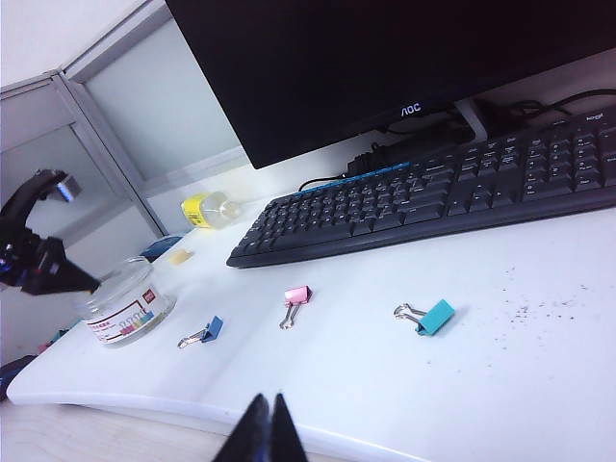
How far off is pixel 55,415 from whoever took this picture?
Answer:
21 inches.
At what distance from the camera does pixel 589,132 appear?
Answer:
15 inches.
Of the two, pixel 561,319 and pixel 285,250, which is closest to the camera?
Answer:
Pixel 561,319.
